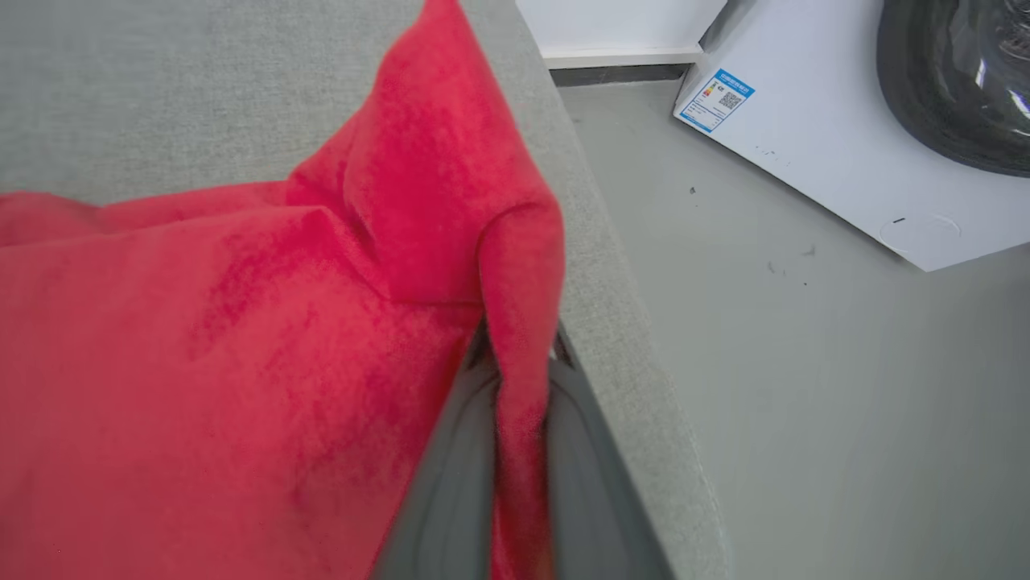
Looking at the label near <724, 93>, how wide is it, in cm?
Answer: Approx. 7.5 cm
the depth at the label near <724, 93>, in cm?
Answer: Approx. 70.6 cm
